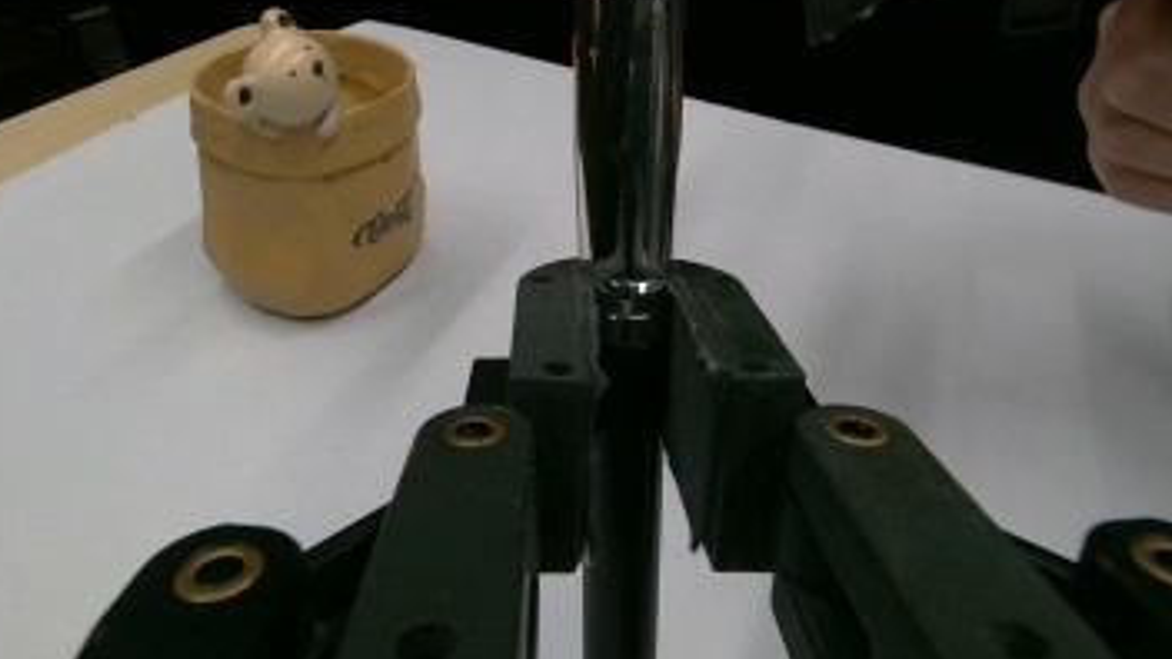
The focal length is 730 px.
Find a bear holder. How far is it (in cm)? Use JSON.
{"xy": [304, 128], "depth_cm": 21.9}
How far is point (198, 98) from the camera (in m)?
0.226
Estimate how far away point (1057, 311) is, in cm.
30.9
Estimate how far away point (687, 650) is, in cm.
18.8
